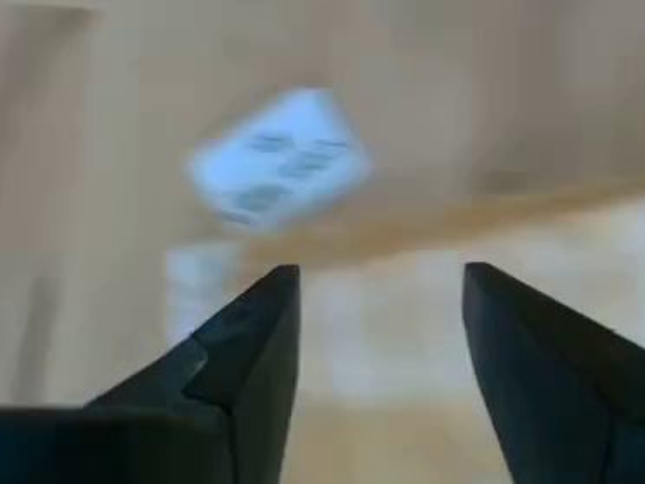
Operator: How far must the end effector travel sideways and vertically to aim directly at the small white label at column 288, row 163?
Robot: 0.024 metres left, 0.002 metres up
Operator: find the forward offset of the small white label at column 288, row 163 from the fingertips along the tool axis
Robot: 0.085 metres
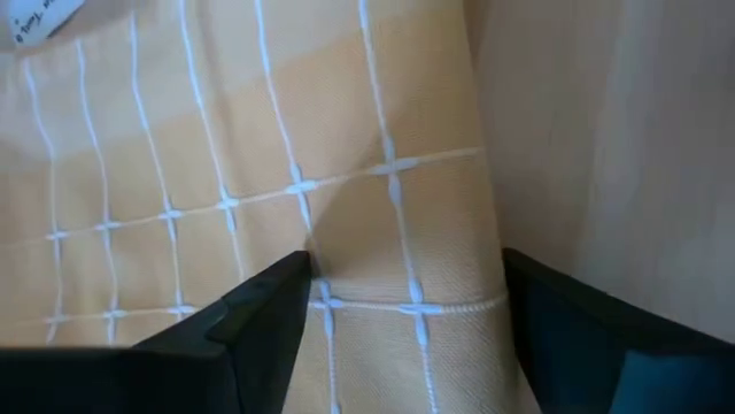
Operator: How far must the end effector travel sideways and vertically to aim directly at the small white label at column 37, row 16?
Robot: 0.161 metres left, 0.078 metres up
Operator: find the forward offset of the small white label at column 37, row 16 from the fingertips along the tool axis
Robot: 0.093 metres
